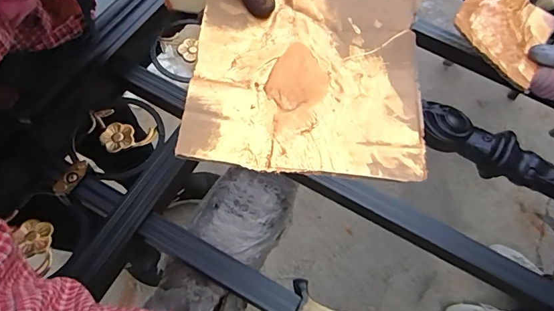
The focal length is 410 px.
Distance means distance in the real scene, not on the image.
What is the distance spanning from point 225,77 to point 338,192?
0.209m

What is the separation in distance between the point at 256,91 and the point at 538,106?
4.397ft

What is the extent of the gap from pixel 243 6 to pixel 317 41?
2.37 inches

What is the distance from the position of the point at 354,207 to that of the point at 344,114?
190 millimetres

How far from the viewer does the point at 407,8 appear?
0.290 meters

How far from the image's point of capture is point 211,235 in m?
0.417

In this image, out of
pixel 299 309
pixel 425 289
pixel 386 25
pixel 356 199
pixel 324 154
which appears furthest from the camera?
pixel 425 289

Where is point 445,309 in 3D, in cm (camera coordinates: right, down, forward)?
(43.5, 39.9, 107.4)

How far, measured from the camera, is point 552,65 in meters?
0.451

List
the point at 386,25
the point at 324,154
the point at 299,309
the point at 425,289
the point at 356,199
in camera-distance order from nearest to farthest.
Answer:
the point at 324,154, the point at 386,25, the point at 299,309, the point at 356,199, the point at 425,289

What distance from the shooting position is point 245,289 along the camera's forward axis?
376 mm

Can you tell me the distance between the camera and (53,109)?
0.430 m

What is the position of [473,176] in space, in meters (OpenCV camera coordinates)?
(0.594, 0.064, 1.242)

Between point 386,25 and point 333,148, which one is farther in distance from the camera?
point 386,25

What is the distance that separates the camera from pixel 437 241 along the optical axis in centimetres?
41.8

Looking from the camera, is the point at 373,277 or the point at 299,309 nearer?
the point at 299,309

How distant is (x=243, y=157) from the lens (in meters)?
0.253

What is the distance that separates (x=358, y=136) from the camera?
26.4cm

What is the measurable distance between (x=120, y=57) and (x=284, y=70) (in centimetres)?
27.2

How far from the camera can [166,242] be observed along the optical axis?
38.8 centimetres

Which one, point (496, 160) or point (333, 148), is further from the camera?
point (496, 160)

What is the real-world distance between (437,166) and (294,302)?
990 mm

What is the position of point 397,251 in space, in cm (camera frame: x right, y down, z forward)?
(33.5, 26.8, 115.2)
